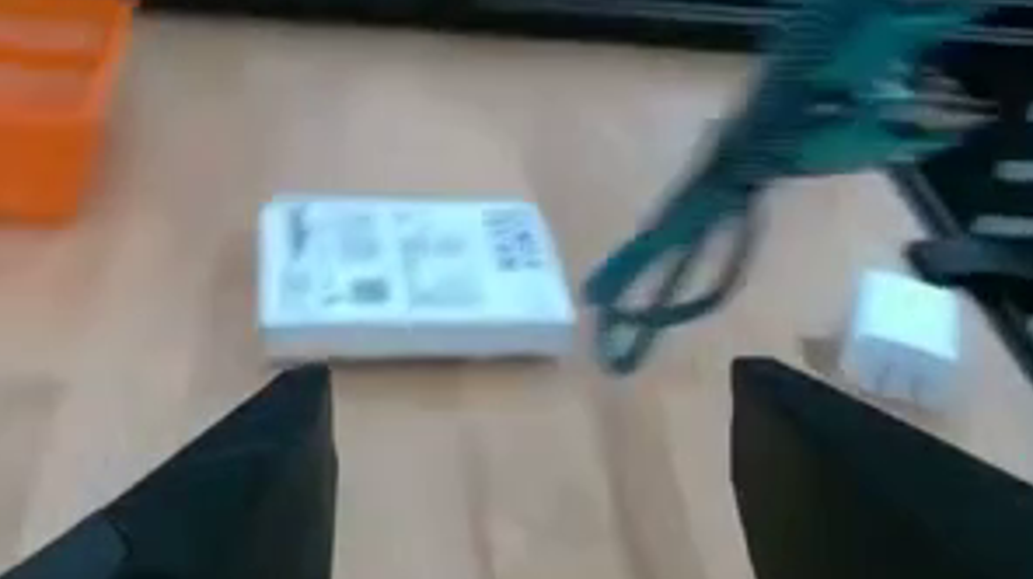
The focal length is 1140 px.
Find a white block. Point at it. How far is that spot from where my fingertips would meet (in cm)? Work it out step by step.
Where the fingertips would meet: at (525, 398), depth ≈ 11.0 cm
White block: at (905, 333), depth ≈ 42.3 cm
Forward = object depth - fingertip depth = 42.3 - 11.0 = 31.3 cm
Right of the fingertips ≈ 17.2 cm
Down from the fingertips ≈ 3.1 cm
Total distance = √(forward² + right² + down²) = √(31.3² + 17.2² + 3.1²) = 35.8 cm
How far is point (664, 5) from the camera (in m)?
0.675
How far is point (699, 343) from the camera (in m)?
0.448
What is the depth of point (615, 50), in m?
0.650
